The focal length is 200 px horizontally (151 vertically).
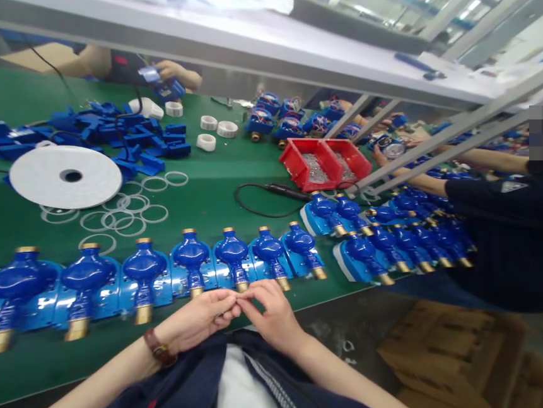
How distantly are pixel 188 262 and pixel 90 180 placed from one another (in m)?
0.36

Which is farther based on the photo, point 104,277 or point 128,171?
point 128,171

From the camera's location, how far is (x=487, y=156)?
35.65 inches

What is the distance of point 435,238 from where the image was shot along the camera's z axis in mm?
734

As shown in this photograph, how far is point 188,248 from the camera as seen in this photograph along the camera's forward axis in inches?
15.76

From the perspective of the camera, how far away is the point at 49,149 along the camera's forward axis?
1.382ft

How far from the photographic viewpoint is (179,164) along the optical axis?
2.130 ft

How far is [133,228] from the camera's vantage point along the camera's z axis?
0.47 m

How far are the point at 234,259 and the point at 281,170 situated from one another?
52.4 centimetres

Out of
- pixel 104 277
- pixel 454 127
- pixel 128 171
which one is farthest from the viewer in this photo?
pixel 454 127

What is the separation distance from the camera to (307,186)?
73.8 cm

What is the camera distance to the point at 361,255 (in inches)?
23.09

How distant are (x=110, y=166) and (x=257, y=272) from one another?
1.627 ft

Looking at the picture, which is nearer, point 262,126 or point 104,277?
point 104,277

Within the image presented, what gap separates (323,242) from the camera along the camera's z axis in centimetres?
67.3

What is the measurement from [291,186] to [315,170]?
130 mm

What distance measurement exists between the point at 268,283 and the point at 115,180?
483mm

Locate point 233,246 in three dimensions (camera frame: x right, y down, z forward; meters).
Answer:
(-0.083, 0.123, 0.430)

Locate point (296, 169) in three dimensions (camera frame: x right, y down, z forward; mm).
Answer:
(89, -168, 758)

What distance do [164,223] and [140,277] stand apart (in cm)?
20.5

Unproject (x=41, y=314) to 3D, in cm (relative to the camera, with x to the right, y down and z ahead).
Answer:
(-37.9, 24.2, 28.8)

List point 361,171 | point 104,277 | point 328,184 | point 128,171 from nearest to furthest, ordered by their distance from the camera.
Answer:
point 104,277 → point 128,171 → point 328,184 → point 361,171
